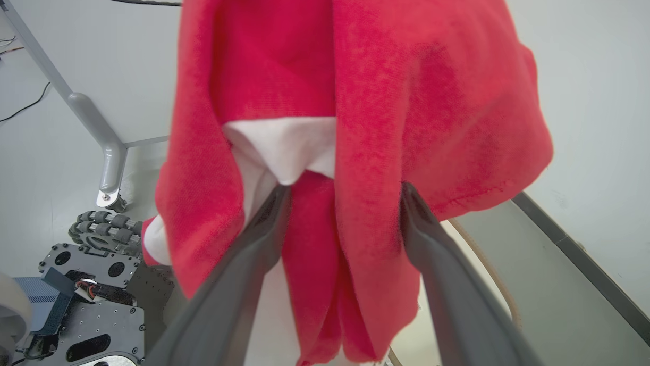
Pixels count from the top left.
Query: Who's farther from the camera here, point (x=49, y=25) or point (x=504, y=264)? Reply in plain English.
Result: Comparing point (x=49, y=25) with point (x=504, y=264), the object at greater depth is point (x=504, y=264).
Query: Please compute the straight-line distance between point (x=504, y=264) and point (x=479, y=236). Reply in plain English.
Result: The actual distance between point (x=504, y=264) and point (x=479, y=236) is close to 9.3 cm.
Query: depth of point (x=600, y=131)
Reply in plain English.
Result: Measured from the camera, point (x=600, y=131) is 50.8 cm away.
Query: which of point (x=479, y=236) and point (x=573, y=67) does the camera see from farther away
Reply in plain English.
Result: Of point (x=479, y=236) and point (x=573, y=67), the more remote from the camera is point (x=479, y=236).
Query: What's the camera's distance to point (x=548, y=5)? Reply in plain English.
Result: Point (x=548, y=5) has a depth from the camera of 56.4 cm.
Query: Point (x=605, y=224) — depth? Reply in plain English.
Result: The camera is separated from point (x=605, y=224) by 52.4 cm.
Query: need distance point (x=573, y=67) to point (x=49, y=25)
Reply in plain English.
Result: In the real scene, point (x=573, y=67) and point (x=49, y=25) are separated by 105.1 cm, point to point.
